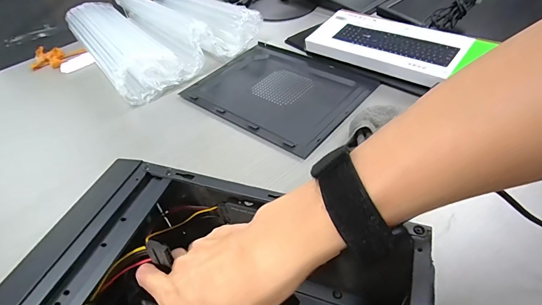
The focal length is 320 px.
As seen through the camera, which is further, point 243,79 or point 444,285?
point 243,79

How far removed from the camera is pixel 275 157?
1.818ft

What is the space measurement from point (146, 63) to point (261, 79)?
0.249 meters

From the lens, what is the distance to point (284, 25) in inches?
34.87

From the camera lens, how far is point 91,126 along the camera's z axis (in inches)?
31.28

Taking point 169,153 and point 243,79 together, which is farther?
point 243,79

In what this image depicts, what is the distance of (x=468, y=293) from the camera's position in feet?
1.187

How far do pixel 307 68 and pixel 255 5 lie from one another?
17.60 inches

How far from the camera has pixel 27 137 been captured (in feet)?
2.465

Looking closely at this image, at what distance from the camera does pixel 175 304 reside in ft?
0.734

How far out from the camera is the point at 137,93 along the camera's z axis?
702 mm

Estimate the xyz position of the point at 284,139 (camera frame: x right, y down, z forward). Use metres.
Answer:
(0.024, -0.022, 0.562)

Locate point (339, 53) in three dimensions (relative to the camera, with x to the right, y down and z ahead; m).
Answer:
(0.148, -0.213, 0.698)

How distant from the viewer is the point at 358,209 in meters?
0.147

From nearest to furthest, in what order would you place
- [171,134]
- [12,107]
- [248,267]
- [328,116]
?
[248,267]
[328,116]
[171,134]
[12,107]

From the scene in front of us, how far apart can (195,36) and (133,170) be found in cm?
47.4

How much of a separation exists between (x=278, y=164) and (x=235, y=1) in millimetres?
707

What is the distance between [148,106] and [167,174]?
0.446 meters

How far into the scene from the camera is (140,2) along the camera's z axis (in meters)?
0.935

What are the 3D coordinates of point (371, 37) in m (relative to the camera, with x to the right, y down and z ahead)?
(0.213, -0.244, 0.689)

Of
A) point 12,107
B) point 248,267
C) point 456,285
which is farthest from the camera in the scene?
point 12,107

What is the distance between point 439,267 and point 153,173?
34.1 centimetres

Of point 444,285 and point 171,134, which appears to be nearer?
point 444,285
